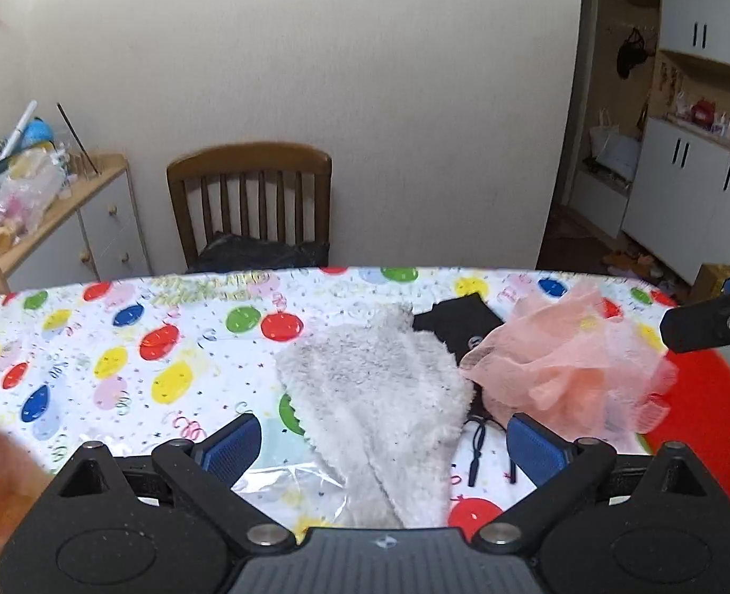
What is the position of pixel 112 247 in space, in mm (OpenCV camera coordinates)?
(-630, -133, 841)

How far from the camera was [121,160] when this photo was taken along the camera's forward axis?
89.1cm

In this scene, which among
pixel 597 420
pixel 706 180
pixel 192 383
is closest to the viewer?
pixel 597 420

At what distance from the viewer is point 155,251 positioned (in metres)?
1.08

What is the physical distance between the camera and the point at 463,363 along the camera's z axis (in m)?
0.27

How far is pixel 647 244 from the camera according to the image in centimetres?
195.6

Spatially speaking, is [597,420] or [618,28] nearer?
[597,420]

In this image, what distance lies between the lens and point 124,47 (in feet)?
2.43

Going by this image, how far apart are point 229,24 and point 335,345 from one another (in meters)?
0.91

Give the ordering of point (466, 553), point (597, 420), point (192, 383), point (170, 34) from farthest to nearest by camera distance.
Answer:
point (170, 34), point (192, 383), point (597, 420), point (466, 553)

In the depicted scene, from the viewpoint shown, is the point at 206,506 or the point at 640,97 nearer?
the point at 206,506

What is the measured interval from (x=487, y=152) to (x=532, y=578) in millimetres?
1178

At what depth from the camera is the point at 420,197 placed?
1.12 m

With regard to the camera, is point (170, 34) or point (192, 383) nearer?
point (192, 383)

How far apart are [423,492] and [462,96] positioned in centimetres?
103.3

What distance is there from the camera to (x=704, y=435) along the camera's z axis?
191mm

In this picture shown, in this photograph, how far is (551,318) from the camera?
0.24 m

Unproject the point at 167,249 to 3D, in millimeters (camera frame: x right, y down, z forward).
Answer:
(-594, -148, 1086)

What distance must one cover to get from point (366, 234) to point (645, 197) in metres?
1.90

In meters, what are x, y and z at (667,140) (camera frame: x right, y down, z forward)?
(1.707, -0.936, 1.656)

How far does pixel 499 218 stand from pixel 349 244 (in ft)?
1.57

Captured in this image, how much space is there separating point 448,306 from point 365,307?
94mm

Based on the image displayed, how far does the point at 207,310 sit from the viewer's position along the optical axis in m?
0.39
